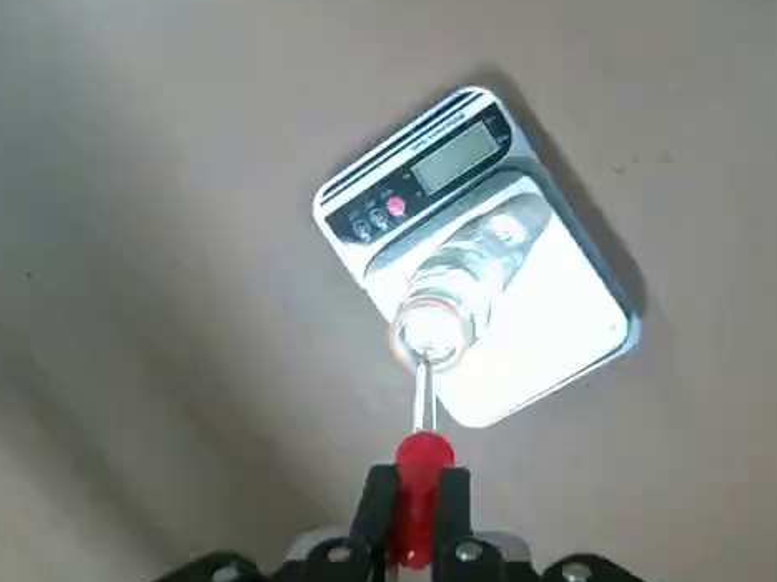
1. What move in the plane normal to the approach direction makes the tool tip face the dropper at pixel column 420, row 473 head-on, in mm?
Left by 0 mm; up by 8 mm
